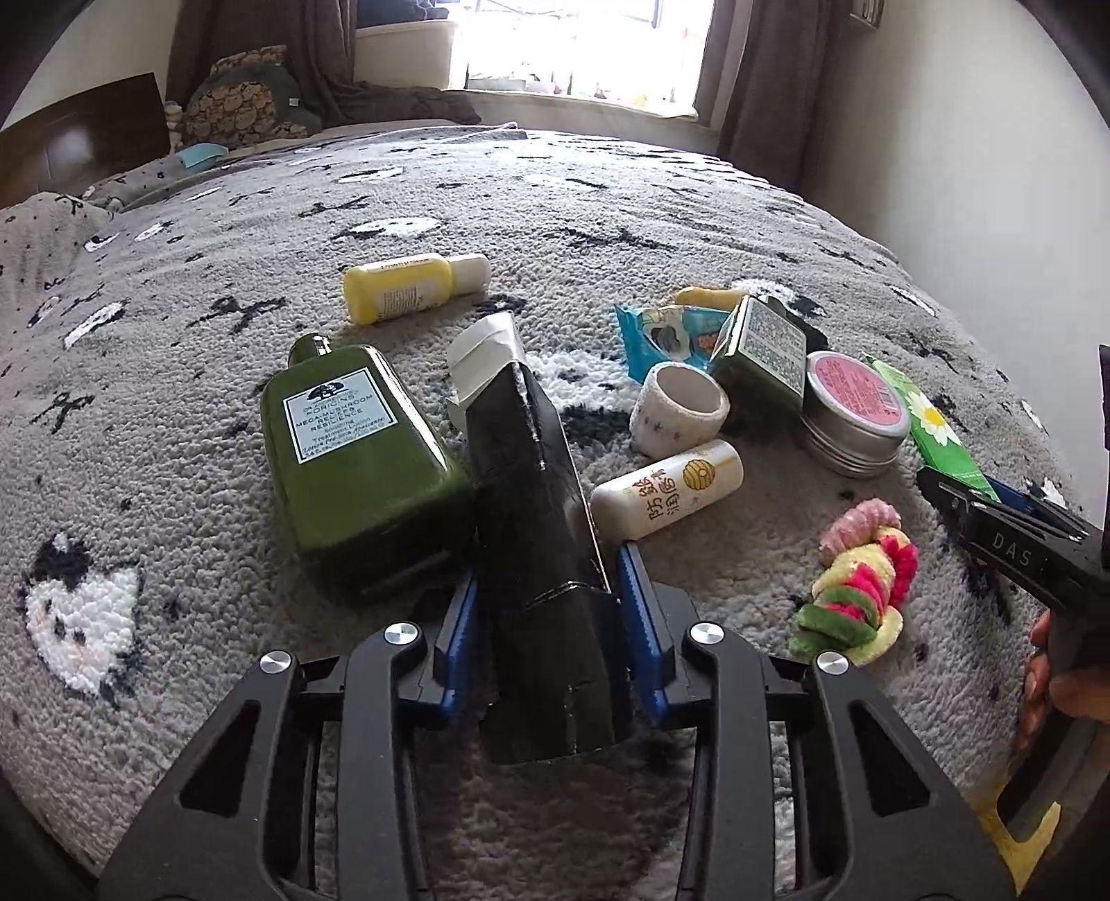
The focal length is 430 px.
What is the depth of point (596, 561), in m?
0.101
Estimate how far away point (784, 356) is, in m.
0.161
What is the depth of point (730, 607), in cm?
11.4
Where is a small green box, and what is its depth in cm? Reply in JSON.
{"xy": [763, 353], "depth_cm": 15.7}
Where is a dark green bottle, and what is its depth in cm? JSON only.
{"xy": [354, 451], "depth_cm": 10.0}
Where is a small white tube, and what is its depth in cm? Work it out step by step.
Pixel: (665, 488)
Opposite edges: (655, 462), (678, 520)
Apparent size = √((678 − 655)² + (520 − 462)²) = 62 px
Actual size ≈ 1.9 cm
Distance from the camera = focal length × actual size ÷ apparent size = 430 × 1.9 ÷ 62 = 13.2 cm
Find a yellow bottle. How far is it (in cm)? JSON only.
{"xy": [410, 284], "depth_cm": 19.2}
